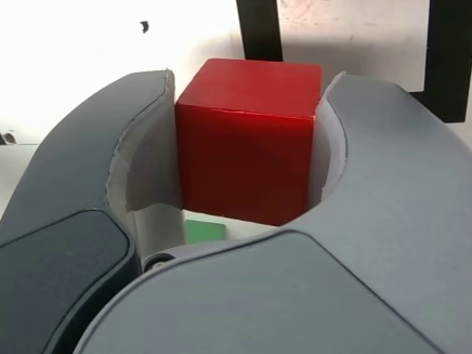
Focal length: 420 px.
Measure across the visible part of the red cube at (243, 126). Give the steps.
Physical size ≈ 5.3 cm
Endpoints: (233, 216), (252, 60)
Apparent size = √((252 − 233)² + (216 − 60)²) = 157 px
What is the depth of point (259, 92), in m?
0.127
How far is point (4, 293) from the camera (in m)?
0.064
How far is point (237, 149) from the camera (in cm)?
12.1
